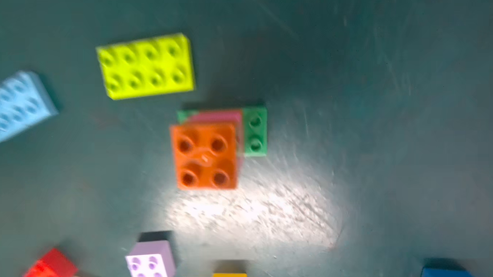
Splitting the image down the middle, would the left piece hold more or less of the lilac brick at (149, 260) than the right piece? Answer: More
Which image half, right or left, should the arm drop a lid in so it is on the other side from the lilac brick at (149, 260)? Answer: Right
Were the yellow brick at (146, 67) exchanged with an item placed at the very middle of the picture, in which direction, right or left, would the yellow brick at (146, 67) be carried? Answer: Right
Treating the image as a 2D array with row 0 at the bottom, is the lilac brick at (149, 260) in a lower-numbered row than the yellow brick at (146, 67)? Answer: Yes
